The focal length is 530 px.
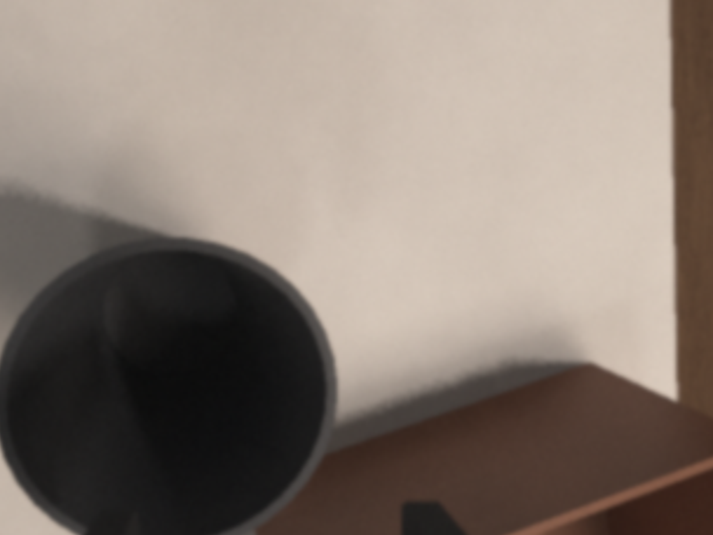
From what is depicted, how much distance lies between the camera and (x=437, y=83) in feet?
0.78

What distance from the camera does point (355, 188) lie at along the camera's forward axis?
232 millimetres

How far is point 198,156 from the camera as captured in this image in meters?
0.21

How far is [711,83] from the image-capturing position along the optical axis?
4.179ft

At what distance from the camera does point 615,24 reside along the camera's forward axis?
260mm

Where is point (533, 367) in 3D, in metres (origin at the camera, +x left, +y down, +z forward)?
(-0.080, 0.049, 0.281)

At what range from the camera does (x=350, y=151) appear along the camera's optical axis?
8.98 inches

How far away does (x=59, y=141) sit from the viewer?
0.19 meters

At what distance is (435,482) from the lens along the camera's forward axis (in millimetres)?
221
